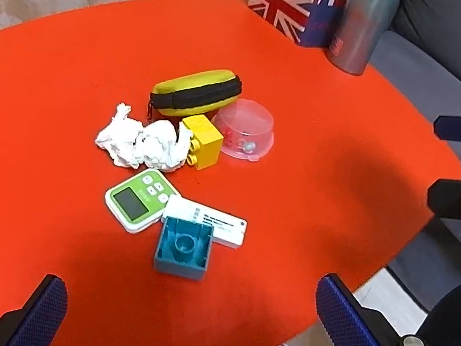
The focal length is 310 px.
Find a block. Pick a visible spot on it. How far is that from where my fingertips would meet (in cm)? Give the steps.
Where the fingertips would meet: pixel (191, 275), depth: about 13.1 cm
Block: pixel (201, 141), depth: about 22.8 cm
Ahead = object depth - fingertip depth = 22.8 - 13.1 = 9.7 cm
Right of the fingertips: about 0.7 cm
Down from the fingertips: about -7.5 cm
Distance = sqrt(ahead^2 + right^2 + down^2) = sqrt(9.7^2 + 0.7^2 + (-7.5)^2) = 12.3 cm
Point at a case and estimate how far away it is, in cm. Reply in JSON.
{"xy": [196, 93], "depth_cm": 22.9}
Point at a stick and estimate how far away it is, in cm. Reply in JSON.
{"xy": [206, 221], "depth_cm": 21.0}
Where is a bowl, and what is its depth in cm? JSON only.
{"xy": [245, 130], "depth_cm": 25.2}
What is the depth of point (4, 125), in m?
0.256
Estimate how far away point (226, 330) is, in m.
0.179
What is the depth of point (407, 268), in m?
0.681
